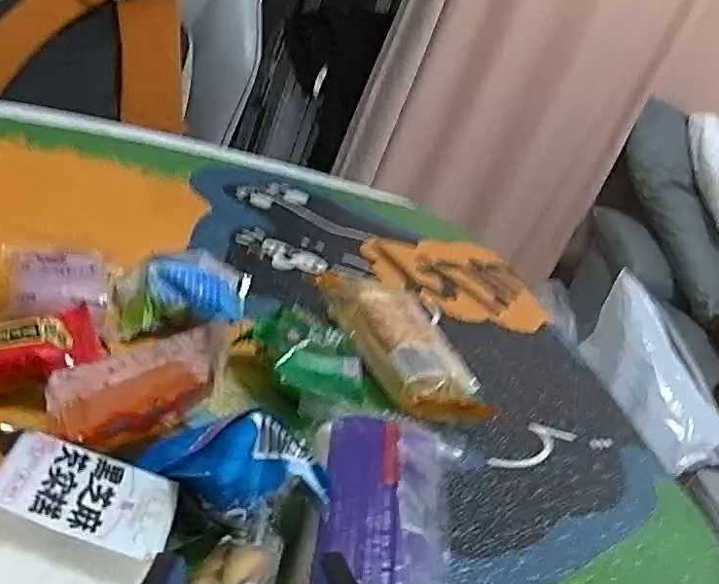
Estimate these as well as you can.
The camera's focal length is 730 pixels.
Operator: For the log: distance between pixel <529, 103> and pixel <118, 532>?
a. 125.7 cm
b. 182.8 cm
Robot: b
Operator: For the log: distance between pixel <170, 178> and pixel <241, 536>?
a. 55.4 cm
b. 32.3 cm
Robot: b
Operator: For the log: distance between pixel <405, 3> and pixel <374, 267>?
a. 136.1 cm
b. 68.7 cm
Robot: a
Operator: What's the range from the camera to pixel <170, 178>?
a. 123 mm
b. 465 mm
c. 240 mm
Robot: b
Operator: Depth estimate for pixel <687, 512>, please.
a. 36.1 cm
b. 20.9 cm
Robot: a
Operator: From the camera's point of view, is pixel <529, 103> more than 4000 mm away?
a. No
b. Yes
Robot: a
